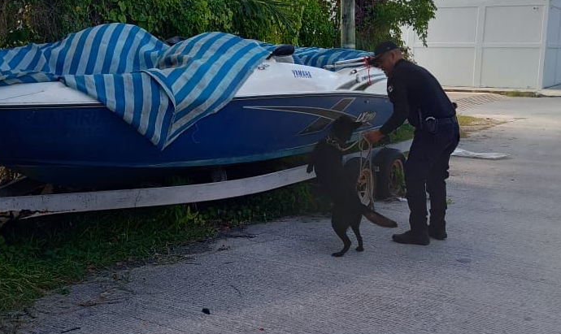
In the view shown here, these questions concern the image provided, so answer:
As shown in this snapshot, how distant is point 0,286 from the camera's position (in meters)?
4.34

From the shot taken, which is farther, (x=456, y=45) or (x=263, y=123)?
(x=456, y=45)

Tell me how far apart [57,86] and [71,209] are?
92 centimetres

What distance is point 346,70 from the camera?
7.01m

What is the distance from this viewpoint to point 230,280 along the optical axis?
188 inches

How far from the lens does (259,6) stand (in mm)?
8856

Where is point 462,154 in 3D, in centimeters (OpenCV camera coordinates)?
(297, -20, 1066)

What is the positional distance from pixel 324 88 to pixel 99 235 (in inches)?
101

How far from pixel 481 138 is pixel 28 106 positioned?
9965mm

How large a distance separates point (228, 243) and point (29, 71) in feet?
7.03

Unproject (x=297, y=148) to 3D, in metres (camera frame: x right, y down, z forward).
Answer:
(0.18, -0.19, 6.60)

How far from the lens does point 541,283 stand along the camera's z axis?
15.8 ft

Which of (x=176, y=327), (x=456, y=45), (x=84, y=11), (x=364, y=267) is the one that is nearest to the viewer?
(x=176, y=327)

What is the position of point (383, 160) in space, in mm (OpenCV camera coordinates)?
(1153, -73, 7307)

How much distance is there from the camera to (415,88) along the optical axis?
5628mm

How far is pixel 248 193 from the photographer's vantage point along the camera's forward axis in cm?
584

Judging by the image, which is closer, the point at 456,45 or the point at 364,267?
the point at 364,267

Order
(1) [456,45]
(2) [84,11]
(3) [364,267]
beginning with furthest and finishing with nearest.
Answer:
1. (1) [456,45]
2. (2) [84,11]
3. (3) [364,267]

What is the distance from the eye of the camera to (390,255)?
5411mm

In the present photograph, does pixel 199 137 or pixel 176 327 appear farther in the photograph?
pixel 199 137

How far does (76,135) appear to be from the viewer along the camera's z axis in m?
4.82

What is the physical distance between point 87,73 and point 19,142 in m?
0.93

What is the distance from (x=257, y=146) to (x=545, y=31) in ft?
75.0
